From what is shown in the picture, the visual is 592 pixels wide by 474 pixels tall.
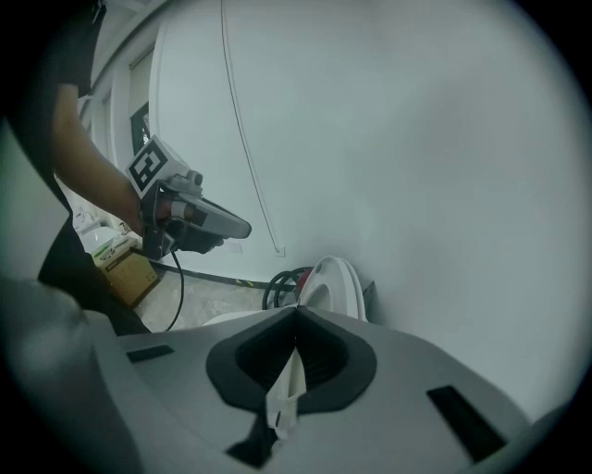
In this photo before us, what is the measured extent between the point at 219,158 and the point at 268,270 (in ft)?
2.77

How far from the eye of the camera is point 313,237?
0.89 meters

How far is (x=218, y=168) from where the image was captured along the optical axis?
727mm

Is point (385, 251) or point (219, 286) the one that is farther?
point (219, 286)

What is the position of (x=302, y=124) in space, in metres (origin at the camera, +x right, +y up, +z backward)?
(0.024, 0.566, -0.584)

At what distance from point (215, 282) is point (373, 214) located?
4.646 feet

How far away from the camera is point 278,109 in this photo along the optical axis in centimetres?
55.5

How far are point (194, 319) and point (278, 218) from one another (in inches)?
39.83

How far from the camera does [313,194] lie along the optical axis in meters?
0.76

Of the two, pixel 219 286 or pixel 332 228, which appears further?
pixel 219 286

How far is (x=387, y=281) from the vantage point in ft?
1.86

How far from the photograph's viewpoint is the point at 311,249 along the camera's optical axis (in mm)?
932

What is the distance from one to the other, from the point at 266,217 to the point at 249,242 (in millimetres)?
243

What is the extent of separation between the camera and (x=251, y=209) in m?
0.84

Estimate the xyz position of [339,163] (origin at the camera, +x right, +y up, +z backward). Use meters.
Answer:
(0.221, 0.387, -0.657)

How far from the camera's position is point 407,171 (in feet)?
1.35

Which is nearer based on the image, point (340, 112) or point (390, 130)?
point (390, 130)

